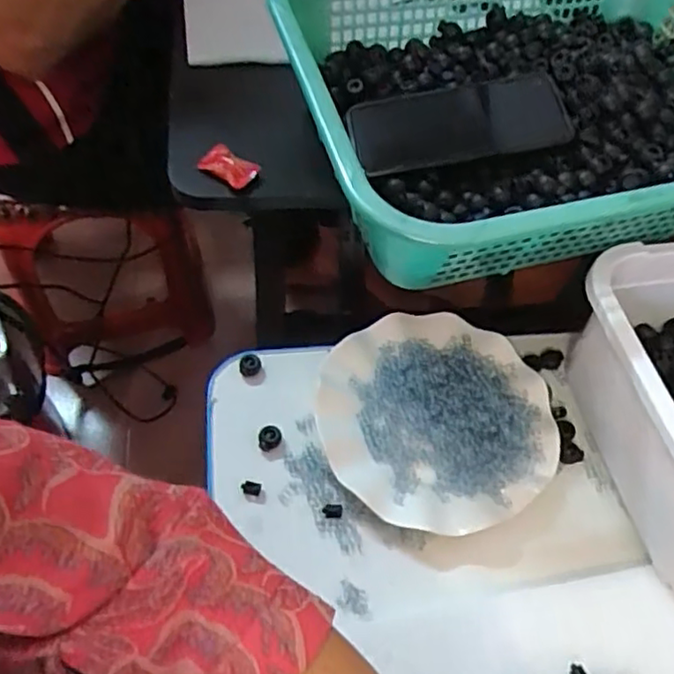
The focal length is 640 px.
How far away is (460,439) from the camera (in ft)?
1.63

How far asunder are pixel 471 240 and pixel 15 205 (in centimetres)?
79.8

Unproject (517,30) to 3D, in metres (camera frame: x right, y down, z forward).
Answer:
(0.155, -0.264, 0.550)

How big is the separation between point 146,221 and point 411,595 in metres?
0.82

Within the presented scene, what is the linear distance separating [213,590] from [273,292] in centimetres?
115.1

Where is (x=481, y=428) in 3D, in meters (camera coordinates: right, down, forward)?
(0.112, 0.071, 0.498)

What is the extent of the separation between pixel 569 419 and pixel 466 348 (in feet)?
0.34

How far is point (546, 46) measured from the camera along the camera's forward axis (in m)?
0.54

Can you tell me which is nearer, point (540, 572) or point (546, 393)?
point (540, 572)

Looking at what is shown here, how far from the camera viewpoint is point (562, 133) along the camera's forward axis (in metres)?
0.48

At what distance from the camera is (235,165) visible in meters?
0.51

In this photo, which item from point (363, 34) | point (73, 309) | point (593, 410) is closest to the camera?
point (593, 410)

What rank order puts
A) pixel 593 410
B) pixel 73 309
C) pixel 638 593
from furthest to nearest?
pixel 73 309 > pixel 593 410 > pixel 638 593

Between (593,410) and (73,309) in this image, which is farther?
(73,309)

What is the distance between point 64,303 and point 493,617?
91.1 cm

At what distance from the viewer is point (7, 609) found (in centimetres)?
25.4

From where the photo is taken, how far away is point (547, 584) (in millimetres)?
453

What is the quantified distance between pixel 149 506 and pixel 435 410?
26.4 cm

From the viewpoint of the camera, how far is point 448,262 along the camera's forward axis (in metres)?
0.42

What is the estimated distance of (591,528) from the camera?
489 mm

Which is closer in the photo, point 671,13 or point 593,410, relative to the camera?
point 593,410

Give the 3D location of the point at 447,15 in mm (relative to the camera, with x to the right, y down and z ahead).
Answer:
(101, -295, 586)

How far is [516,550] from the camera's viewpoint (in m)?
0.47
